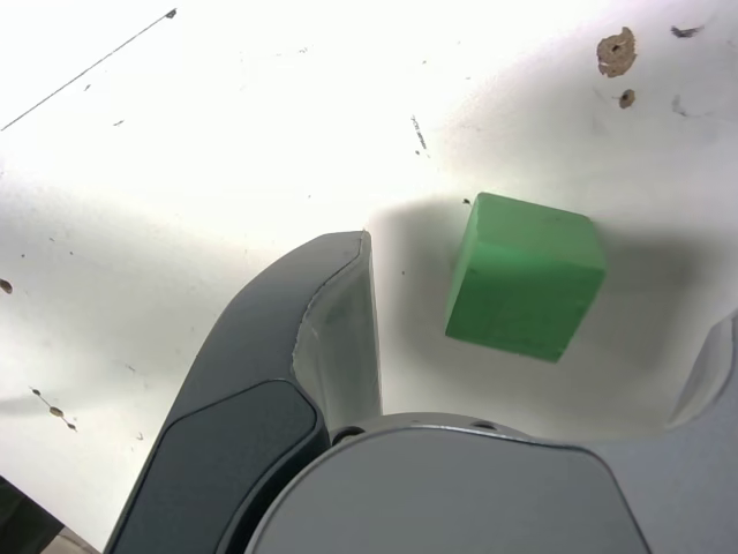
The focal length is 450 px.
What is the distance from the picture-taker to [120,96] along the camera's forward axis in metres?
0.18

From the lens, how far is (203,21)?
0.15 m

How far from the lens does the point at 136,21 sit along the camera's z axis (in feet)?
0.52

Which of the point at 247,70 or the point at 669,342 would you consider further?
the point at 669,342

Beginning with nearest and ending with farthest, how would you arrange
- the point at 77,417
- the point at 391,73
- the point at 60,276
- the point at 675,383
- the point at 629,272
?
the point at 391,73 → the point at 629,272 → the point at 675,383 → the point at 60,276 → the point at 77,417

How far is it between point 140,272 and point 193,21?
4.98 inches

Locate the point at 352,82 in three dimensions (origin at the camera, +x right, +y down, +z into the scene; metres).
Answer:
(-0.005, -0.068, 0.155)

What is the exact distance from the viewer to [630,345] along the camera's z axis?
190 millimetres

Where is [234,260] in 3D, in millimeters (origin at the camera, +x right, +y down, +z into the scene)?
(-61, -8, 211)

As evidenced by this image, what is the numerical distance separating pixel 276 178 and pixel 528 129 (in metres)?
0.10

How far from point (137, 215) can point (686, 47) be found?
218mm

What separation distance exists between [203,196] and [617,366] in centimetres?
19.6

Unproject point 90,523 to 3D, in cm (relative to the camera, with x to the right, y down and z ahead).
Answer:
(-26.8, 23.9, 43.4)

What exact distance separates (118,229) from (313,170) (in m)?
0.11

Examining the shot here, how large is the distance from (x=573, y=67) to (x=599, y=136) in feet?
0.08

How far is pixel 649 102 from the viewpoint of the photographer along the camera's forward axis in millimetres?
139

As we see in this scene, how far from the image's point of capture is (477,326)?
15.5cm

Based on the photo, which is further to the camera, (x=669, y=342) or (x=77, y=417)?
(x=77, y=417)

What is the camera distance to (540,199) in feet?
0.54

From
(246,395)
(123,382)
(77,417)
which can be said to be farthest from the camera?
(77,417)

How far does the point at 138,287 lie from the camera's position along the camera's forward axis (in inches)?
9.26

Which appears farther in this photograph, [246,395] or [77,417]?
[77,417]

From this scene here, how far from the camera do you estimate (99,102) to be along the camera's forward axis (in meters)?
0.18
